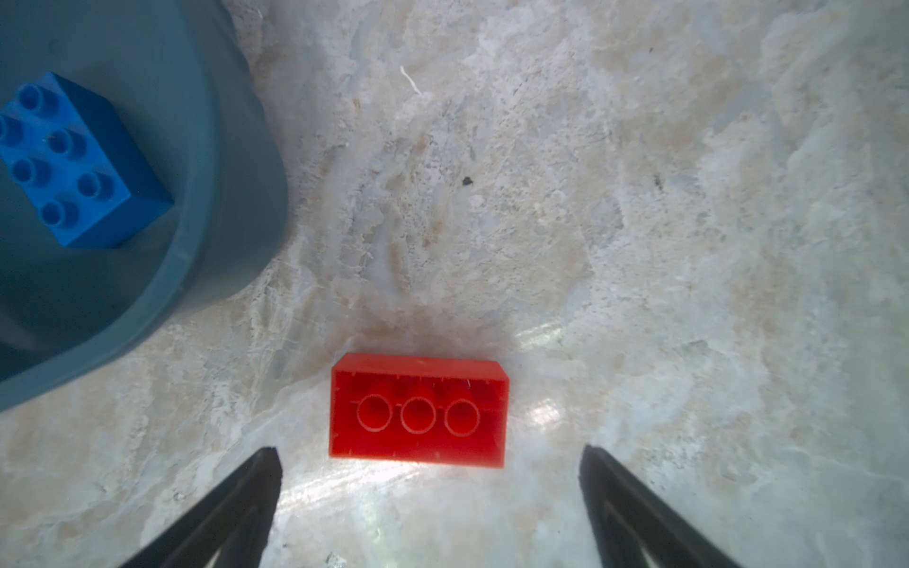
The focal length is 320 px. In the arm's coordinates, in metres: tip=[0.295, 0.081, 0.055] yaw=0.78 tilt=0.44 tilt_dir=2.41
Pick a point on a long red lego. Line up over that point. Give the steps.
Long red lego: at (414, 409)
Spot straight below the gripper: (430, 426)
Error right in the picture: about -0.006 m
Error up in the picture: about 0.006 m
Picture right, in the arm's axes = (cos(yaw), sin(yaw)) = (cos(0.78), sin(0.78)) = (0.711, 0.703)
Picture up, in the arm's axes = (-sin(yaw), cos(yaw)) = (-0.703, 0.711)
Move = error right * picture right + error up * picture up = -0.006 * (0.711, 0.703) + 0.006 * (-0.703, 0.711) = (-0.008, 0.000) m
Target = tip + move = (0.295, 0.081) + (-0.008, 0.000) = (0.287, 0.081) m
Length of the move = sqrt((-0.008)^2 + 0.000^2) = 0.008 m
Lined up to begin with (within 0.02 m)? 0.008 < 0.02, so yes
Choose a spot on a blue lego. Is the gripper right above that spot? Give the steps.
Blue lego: at (71, 155)
Spot straight below the gripper: (430, 426)
Error right in the picture: about -0.124 m
Error up in the picture: about 0.093 m
Picture right, in the arm's axes = (cos(yaw), sin(yaw)) = (cos(0.78), sin(0.78)) = (0.711, 0.703)
Picture up, in the arm's axes = (-sin(yaw), cos(yaw)) = (-0.703, 0.711)
Move = error right * picture right + error up * picture up = -0.124 * (0.711, 0.703) + 0.093 * (-0.703, 0.711) = (-0.154, -0.021) m
Target = tip + move = (0.295, 0.081) + (-0.154, -0.021) = (0.141, 0.060) m
Length of the move = sqrt((-0.154)^2 + (-0.021)^2) = 0.155 m
Lined up (within 0.02 m)? 0.155 >= 0.02, so no
